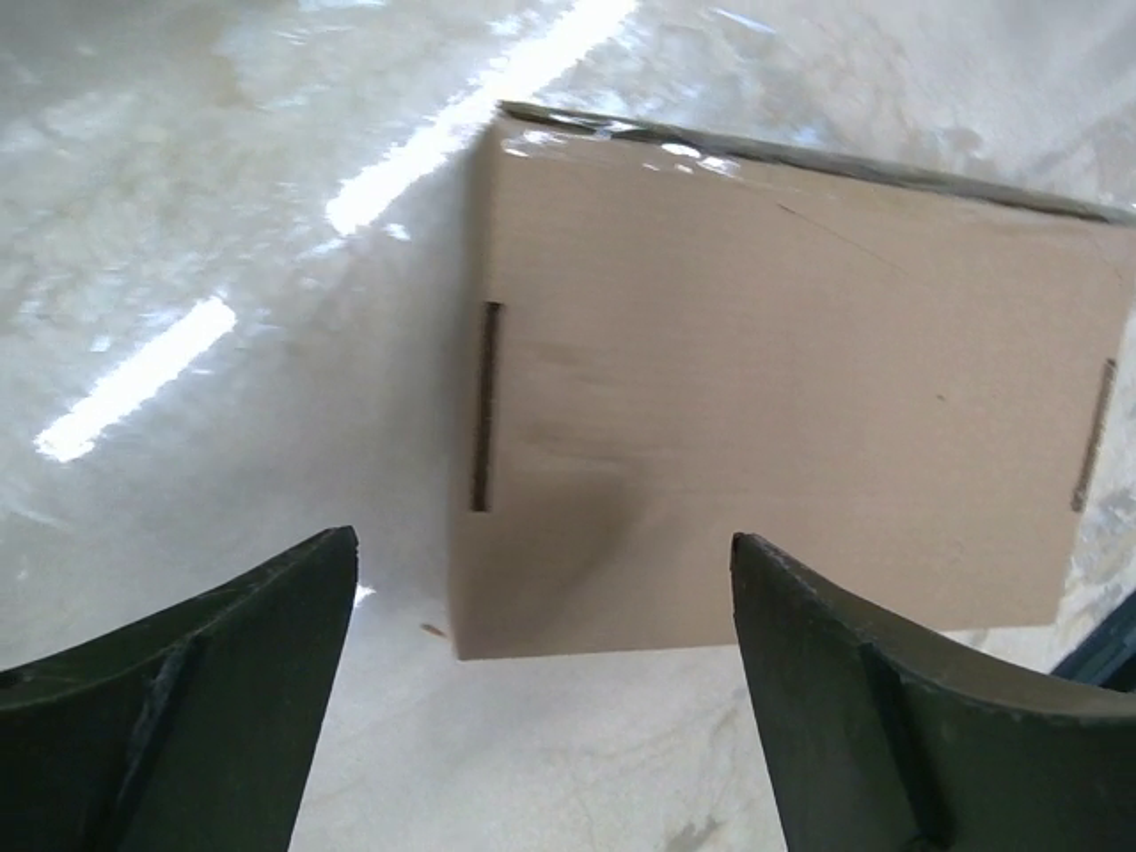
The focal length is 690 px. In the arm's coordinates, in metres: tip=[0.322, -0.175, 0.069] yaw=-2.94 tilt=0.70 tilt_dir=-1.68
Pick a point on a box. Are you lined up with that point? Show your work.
Box: at (780, 393)
Where the gripper would land if it went straight down: (521, 515)
Offset right in the picture ≈ 0.070 m
Offset up in the picture ≈ 0.029 m
Picture right, in the arm's axes = (cos(yaw), sin(yaw)) = (cos(-2.94), sin(-2.94)) = (-0.980, -0.200)
Picture up, in the arm's axes = (-sin(yaw), cos(yaw)) = (0.200, -0.980)
Move = offset right * picture right + offset up * picture up = 0.070 * (-0.980, -0.200) + 0.029 * (0.200, -0.980) = (-0.063, -0.042) m
New position = tip + move = (0.322, -0.175) + (-0.063, -0.042) = (0.259, -0.217) m
Distance to move = sqrt((-0.063)^2 + (-0.042)^2) = 0.076 m
Lined up (within 0.02 m)? 0.076 >= 0.02, so no
